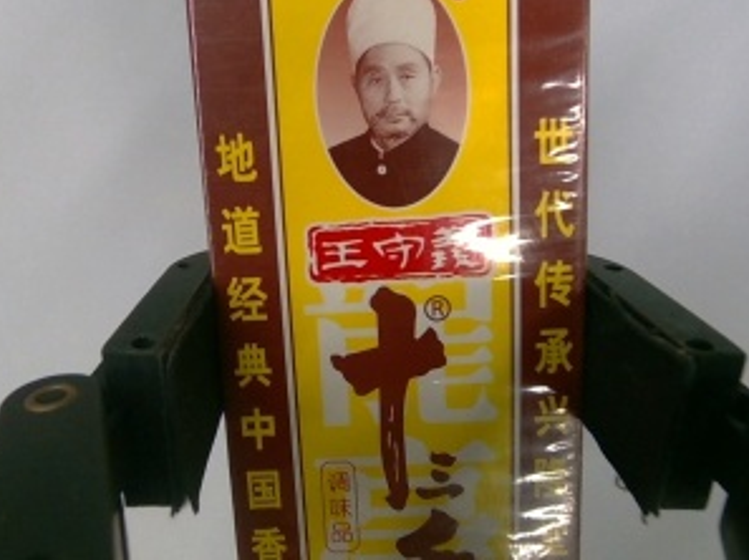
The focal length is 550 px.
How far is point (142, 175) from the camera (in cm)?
20.3
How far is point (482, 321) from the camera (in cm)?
7.7
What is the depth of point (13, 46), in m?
0.22
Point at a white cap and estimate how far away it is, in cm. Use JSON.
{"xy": [392, 11], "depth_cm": 7.1}
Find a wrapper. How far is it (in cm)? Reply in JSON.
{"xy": [392, 112], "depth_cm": 7.3}
